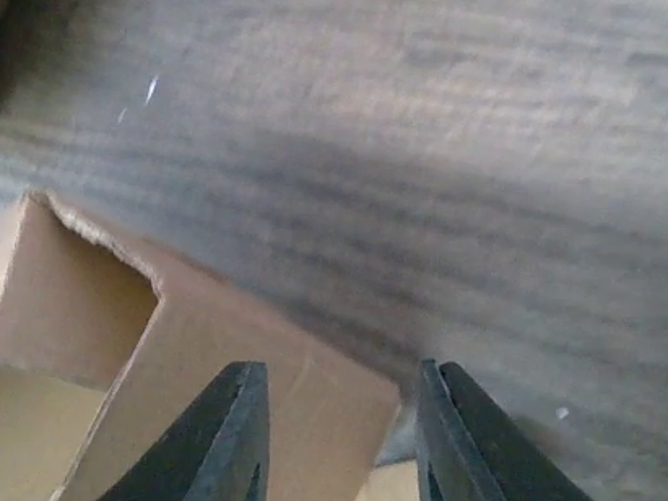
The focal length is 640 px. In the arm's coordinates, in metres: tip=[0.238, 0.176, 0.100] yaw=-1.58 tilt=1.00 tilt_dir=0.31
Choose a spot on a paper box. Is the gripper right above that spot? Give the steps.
Paper box: pixel (36, 365)
Spot straight below the gripper: (485, 445)
Gap right in the image ≈ -0.050 m
Gap up in the image ≈ 0.007 m
Image right, in the arm's axes = (cos(yaw), sin(yaw)) = (cos(-1.58), sin(-1.58)) = (-0.009, -1.000)
Image up, in the arm's axes = (-sin(yaw), cos(yaw)) = (1.000, -0.009)
Move = gap right · image right + gap up · image up = -0.050 · (-0.009, -1.000) + 0.007 · (1.000, -0.009) = (0.007, 0.050) m
Goal = tip + move = (0.238, 0.176) + (0.007, 0.050) = (0.245, 0.226) m
Distance to move = √(0.007² + 0.050²) = 0.050 m
Lined up (within 0.02 m)? 0.050 ≥ 0.02, so no
